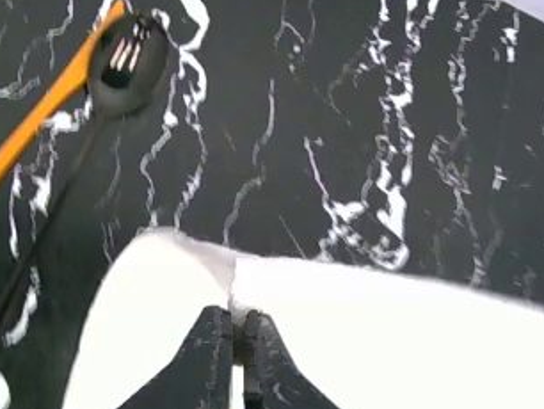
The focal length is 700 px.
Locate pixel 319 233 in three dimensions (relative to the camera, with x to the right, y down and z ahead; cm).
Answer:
(2.6, 1.7, 38.7)

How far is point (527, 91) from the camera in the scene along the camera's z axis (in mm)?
476

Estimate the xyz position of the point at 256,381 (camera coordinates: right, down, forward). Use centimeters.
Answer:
(-0.2, 2.7, 10.3)

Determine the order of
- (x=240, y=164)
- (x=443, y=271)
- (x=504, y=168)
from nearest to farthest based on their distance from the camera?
1. (x=240, y=164)
2. (x=443, y=271)
3. (x=504, y=168)

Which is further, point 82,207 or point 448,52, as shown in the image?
point 448,52

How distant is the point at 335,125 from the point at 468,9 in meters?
0.14

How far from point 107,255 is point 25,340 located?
0.185 feet

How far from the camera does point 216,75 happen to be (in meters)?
0.39

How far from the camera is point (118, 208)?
34.8 centimetres

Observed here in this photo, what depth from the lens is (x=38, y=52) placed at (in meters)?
0.35

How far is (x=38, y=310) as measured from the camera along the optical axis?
321 mm

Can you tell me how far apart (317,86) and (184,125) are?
0.09 m

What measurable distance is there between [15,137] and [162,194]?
7.7cm

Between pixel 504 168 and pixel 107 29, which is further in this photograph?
pixel 504 168

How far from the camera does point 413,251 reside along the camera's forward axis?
1.337ft

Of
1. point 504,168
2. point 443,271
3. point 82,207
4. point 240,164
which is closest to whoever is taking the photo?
point 82,207

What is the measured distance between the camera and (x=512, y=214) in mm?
444

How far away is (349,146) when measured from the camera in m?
0.41

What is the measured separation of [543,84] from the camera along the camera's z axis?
48.4cm

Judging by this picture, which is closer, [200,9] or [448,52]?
[200,9]

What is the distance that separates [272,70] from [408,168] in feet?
0.33

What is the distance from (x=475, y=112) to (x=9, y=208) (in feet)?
0.96

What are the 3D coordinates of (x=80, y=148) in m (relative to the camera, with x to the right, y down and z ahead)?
(-0.097, -0.028, 0.349)
